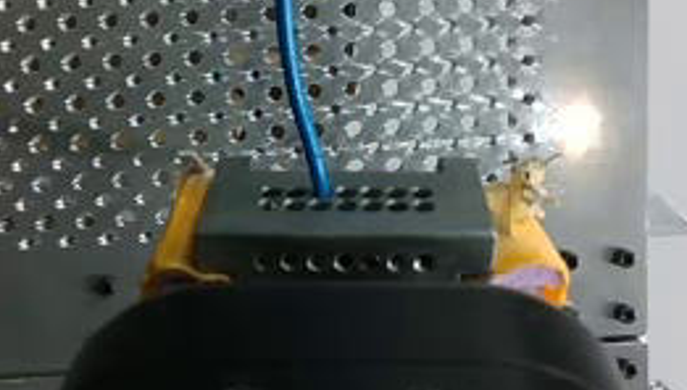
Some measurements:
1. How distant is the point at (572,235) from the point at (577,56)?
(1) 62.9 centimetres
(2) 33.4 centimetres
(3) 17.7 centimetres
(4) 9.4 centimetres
4
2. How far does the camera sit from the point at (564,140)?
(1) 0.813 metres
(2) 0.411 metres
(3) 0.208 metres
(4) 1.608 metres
2
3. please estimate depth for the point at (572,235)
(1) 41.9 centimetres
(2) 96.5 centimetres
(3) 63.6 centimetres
1
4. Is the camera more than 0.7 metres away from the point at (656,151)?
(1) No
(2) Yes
1
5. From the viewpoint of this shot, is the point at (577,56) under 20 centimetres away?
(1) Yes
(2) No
2
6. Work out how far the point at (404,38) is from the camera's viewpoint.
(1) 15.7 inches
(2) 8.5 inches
1
